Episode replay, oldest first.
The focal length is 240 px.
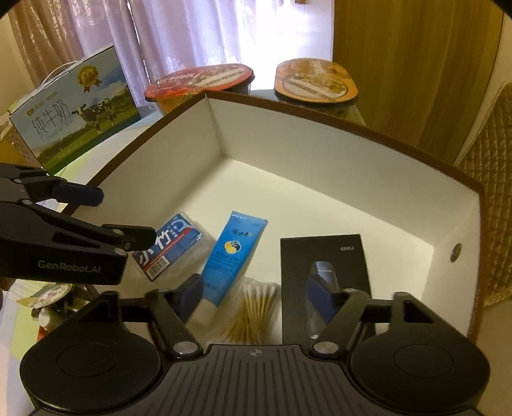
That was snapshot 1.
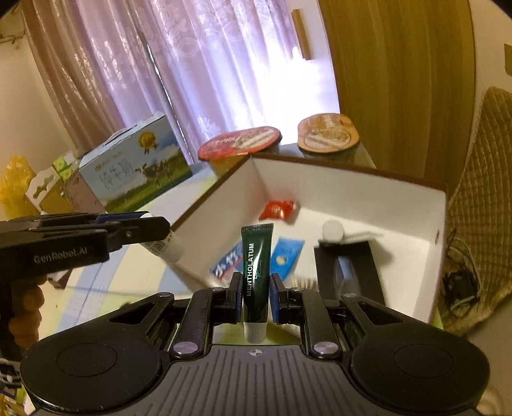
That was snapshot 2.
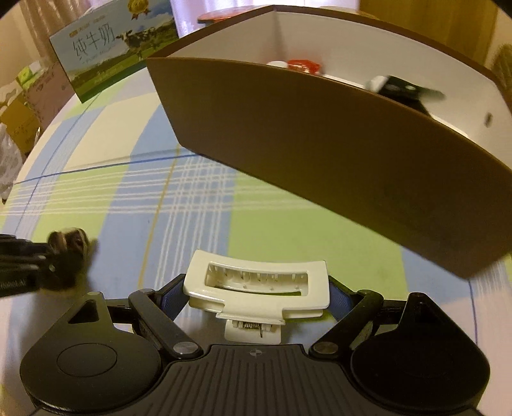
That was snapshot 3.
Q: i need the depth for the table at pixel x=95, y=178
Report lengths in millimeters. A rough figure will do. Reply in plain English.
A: It's 263 mm away.
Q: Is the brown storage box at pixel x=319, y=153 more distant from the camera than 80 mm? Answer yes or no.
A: yes
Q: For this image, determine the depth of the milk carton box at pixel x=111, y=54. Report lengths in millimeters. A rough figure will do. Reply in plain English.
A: 358 mm from the camera.
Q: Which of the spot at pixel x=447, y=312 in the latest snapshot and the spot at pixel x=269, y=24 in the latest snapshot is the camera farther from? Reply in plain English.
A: It's the spot at pixel x=269, y=24 in the latest snapshot.
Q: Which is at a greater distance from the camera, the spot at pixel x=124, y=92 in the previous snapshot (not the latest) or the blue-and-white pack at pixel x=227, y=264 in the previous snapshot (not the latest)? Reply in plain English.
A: The spot at pixel x=124, y=92 in the previous snapshot (not the latest) is the farther one.
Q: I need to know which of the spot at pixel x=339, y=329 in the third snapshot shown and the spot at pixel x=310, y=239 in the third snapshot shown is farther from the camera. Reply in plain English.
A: That's the spot at pixel x=310, y=239 in the third snapshot shown.
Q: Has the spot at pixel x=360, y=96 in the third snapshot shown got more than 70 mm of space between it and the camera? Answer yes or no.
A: yes
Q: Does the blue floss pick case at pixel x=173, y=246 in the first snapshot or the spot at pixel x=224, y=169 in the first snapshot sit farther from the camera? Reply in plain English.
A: The farther one is the spot at pixel x=224, y=169 in the first snapshot.
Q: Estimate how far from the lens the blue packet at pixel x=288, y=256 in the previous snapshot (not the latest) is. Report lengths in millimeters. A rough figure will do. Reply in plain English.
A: The camera is 375 mm from the blue packet at pixel x=288, y=256 in the previous snapshot (not the latest).
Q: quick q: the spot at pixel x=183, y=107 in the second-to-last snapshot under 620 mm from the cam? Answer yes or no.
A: no
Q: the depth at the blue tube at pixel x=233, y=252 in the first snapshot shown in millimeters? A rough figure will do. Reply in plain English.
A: That's 257 mm.
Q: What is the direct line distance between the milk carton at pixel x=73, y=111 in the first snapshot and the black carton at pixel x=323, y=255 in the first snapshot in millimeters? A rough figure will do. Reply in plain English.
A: Around 540 mm, point to point.
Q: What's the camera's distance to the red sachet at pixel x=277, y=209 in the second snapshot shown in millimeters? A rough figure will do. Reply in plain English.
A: The camera is 438 mm from the red sachet at pixel x=277, y=209 in the second snapshot shown.
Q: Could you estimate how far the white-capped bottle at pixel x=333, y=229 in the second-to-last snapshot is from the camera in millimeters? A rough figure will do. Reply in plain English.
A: About 343 mm from the camera.
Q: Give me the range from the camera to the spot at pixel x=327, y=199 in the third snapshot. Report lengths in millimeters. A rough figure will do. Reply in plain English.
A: It's about 193 mm away.
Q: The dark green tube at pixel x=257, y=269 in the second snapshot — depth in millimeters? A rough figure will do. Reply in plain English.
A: 135 mm or so.
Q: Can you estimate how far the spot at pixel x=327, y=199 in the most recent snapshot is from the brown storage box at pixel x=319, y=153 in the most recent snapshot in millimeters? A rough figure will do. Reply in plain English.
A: Just about 50 mm.
